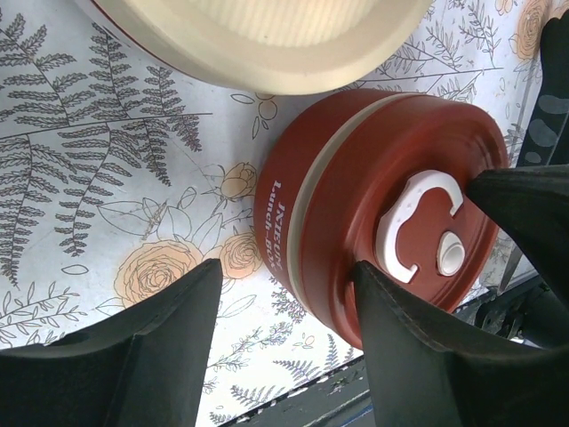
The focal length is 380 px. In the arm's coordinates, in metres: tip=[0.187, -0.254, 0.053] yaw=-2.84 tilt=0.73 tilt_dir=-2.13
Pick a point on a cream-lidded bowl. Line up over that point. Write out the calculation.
Cream-lidded bowl: pixel (267, 46)
Spot straight below the gripper: (234, 223)
Offset right in the picture ≈ -0.017 m (measured in the arm's xy plane; from this camera angle, the point appears right of the landing spot)
Offset up in the picture ≈ 0.077 m
Picture right, in the arm's axes = (cos(yaw), sin(yaw)) = (cos(-2.84), sin(-2.84)) = (-0.955, -0.297)
Picture up, in the arm's axes = (-sin(yaw), cos(yaw)) = (0.297, -0.955)
Move = offset right * picture right + offset up * picture up = -0.017 * (-0.955, -0.297) + 0.077 * (0.297, -0.955) = (0.039, -0.068) m
Goal = tip + move = (0.187, -0.254) + (0.039, -0.068) = (0.226, -0.322) m
Distance to move = sqrt(0.039^2 + (-0.068)^2) = 0.078 m
Lined up before moving (within 0.02 m)? 0.078 >= 0.02, so no
